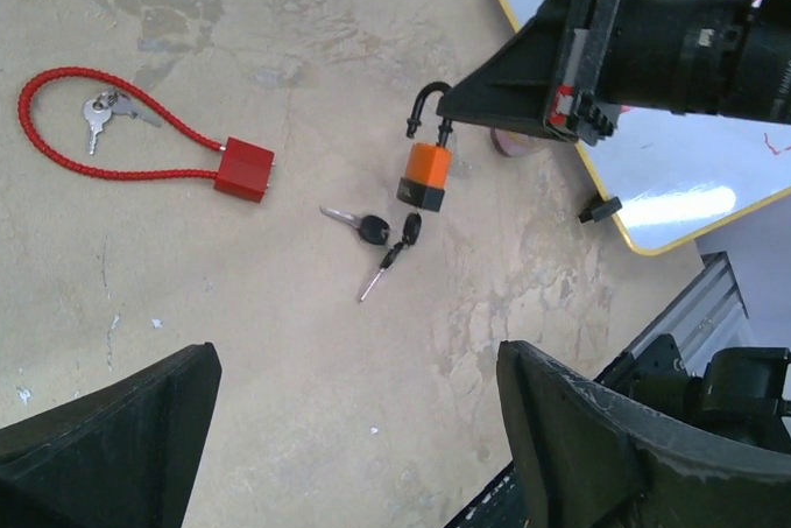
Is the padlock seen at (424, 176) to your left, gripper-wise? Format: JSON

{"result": false}

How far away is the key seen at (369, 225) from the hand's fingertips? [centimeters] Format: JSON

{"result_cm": 23.2}

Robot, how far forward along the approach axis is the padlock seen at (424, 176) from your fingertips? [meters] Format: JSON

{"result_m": 0.188}

